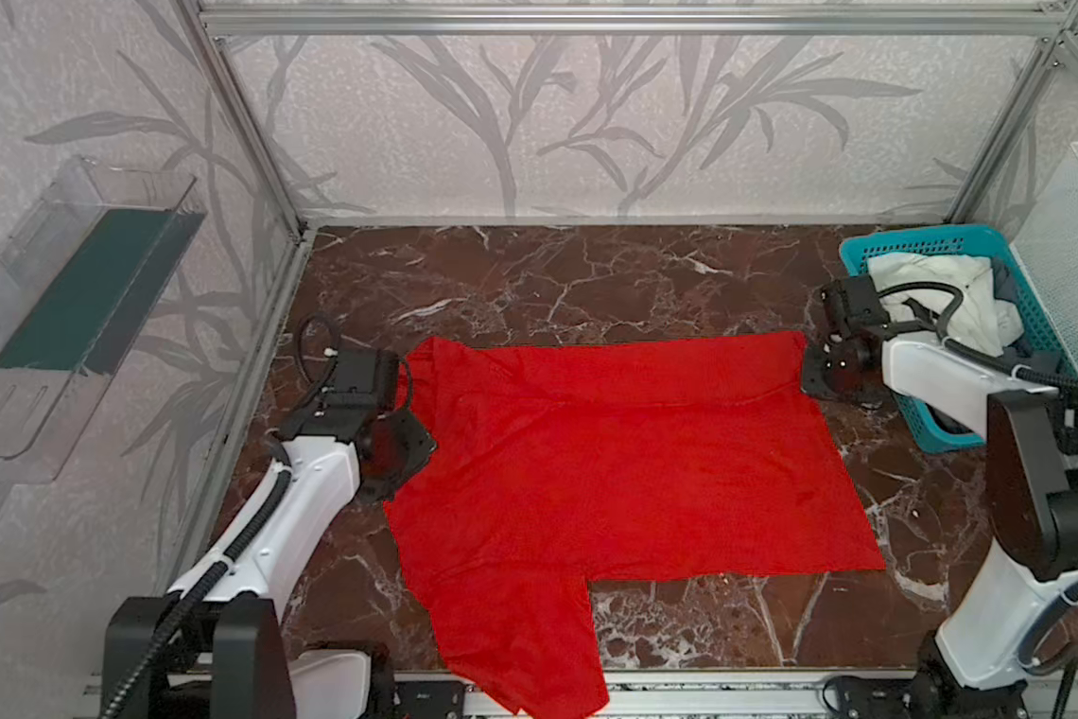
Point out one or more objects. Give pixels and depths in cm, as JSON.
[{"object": "aluminium frame", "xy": [214, 22], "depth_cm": 96.4}]
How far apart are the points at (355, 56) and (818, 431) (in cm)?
86.8
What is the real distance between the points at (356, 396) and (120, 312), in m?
0.226
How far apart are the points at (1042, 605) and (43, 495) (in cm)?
94.8
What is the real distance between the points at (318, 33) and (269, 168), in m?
0.261
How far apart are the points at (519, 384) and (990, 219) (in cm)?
85.4
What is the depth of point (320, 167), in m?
1.193
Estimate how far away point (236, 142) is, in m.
1.101
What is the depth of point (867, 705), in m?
0.752
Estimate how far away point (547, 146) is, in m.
1.172
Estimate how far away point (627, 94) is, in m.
1.100
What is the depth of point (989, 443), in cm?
53.4
